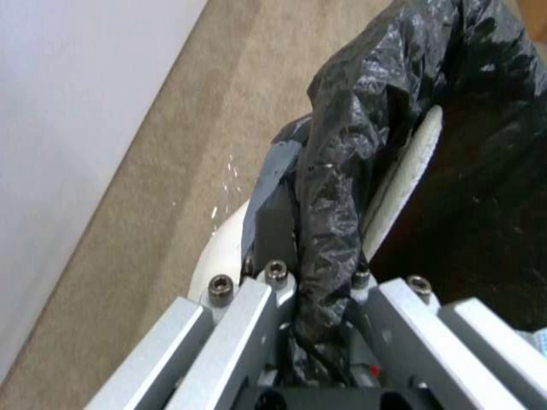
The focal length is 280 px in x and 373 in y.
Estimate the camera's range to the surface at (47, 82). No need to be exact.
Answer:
35 cm.
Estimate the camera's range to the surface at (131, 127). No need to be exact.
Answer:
57 cm.
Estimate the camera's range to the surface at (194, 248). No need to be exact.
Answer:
52 cm.
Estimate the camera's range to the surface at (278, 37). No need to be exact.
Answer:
82 cm.
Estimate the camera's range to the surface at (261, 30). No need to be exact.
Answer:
82 cm.
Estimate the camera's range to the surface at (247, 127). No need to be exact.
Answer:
66 cm.
